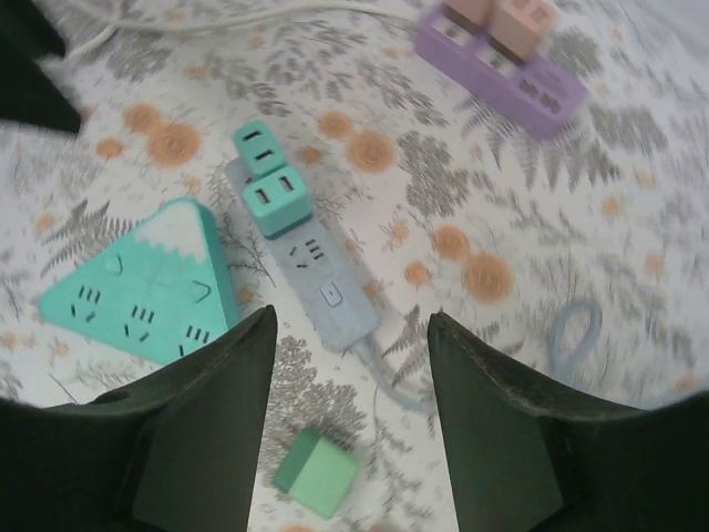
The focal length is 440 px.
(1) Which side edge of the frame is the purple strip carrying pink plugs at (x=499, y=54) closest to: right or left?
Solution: right
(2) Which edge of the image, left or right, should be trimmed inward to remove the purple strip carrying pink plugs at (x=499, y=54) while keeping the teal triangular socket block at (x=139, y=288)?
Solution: right
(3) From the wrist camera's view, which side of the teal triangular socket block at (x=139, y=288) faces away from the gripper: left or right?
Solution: left
